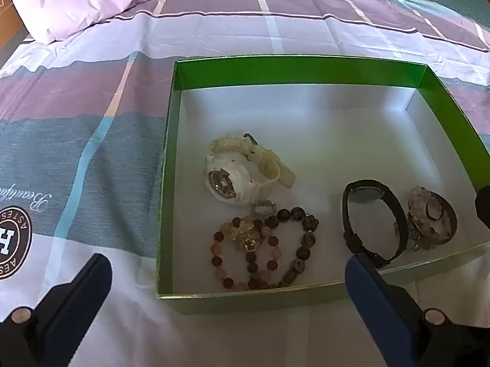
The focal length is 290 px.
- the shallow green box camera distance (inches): 10.4
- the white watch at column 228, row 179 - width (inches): 2.6
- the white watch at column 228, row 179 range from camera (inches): 8.8
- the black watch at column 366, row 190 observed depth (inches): 8.8
